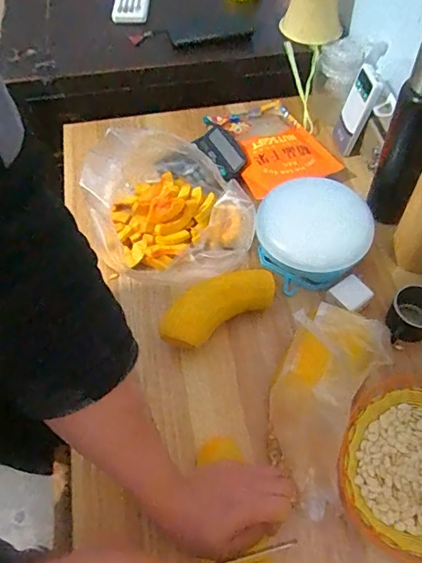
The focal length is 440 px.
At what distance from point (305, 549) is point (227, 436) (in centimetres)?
16.0

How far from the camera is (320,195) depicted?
2.331 ft

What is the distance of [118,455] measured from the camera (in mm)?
395

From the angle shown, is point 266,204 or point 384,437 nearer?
point 384,437

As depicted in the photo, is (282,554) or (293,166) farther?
(293,166)

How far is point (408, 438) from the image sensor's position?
0.522 meters

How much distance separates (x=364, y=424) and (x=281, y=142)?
1.759 ft

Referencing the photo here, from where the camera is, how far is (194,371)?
62.1cm

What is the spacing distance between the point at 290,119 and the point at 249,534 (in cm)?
76.2

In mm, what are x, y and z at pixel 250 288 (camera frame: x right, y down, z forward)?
(58, 11, 611)

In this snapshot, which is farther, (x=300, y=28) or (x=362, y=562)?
(x=300, y=28)

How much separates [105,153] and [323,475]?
532mm

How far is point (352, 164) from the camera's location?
0.834 metres

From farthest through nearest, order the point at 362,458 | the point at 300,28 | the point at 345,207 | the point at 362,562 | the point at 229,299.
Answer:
the point at 300,28, the point at 345,207, the point at 229,299, the point at 362,458, the point at 362,562

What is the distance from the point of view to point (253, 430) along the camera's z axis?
563mm

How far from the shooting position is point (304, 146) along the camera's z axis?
830mm

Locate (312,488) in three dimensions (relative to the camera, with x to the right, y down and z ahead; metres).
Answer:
(0.118, 0.240, 0.488)

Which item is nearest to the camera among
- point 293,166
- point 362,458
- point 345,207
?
point 362,458

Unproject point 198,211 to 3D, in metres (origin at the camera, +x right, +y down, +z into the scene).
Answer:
(-0.016, -0.110, 0.722)

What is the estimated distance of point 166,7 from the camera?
111.0cm

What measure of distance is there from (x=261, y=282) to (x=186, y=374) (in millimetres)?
165

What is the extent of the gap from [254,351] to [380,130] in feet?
1.484

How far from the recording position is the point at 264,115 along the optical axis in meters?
0.925
